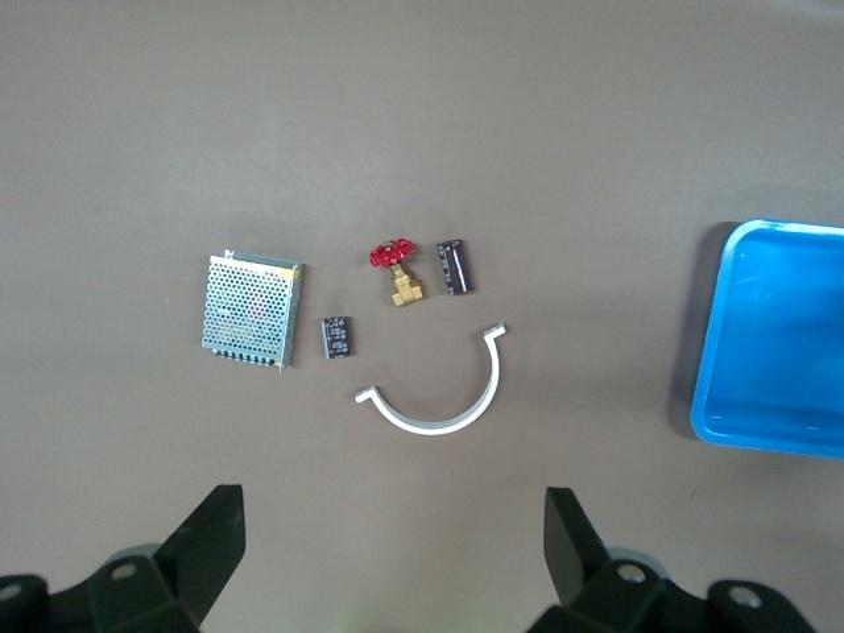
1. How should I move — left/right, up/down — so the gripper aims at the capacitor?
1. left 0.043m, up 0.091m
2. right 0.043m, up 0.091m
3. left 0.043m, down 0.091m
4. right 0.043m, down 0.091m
2
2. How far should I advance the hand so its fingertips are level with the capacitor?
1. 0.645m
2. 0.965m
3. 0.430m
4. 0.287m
3
